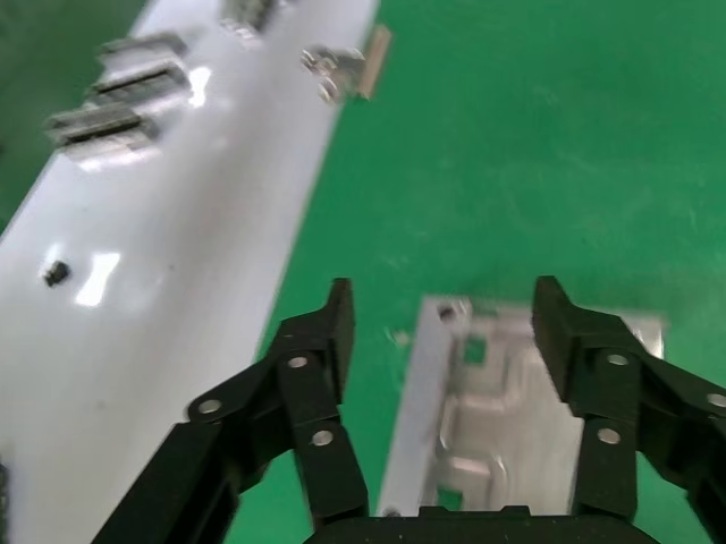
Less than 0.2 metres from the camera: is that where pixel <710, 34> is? no
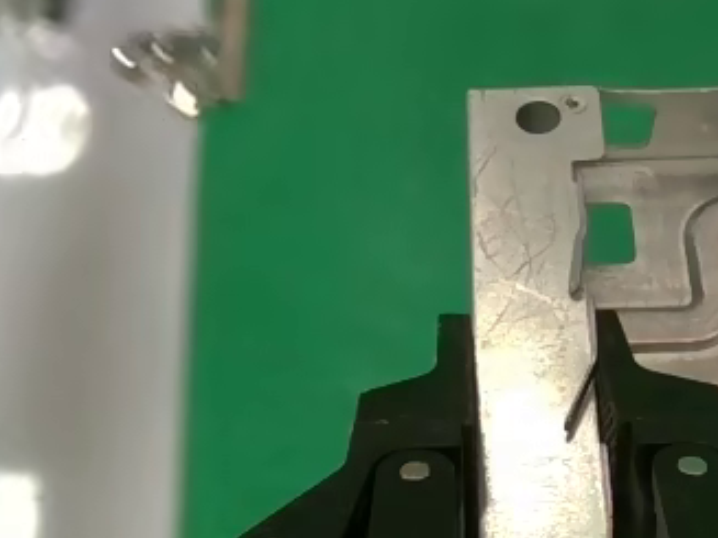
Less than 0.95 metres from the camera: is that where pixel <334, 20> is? yes
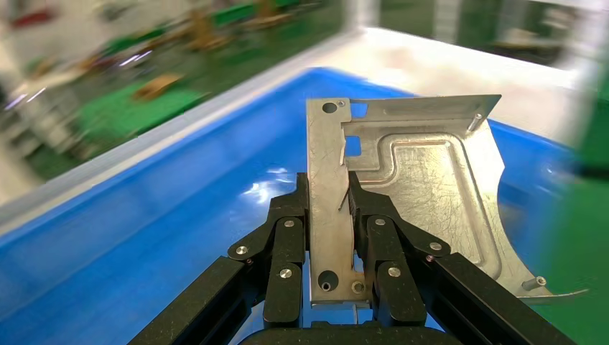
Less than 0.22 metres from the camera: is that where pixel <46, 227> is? no
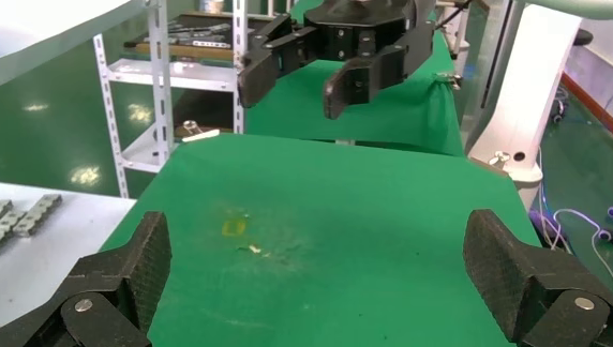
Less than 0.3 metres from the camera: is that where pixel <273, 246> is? no
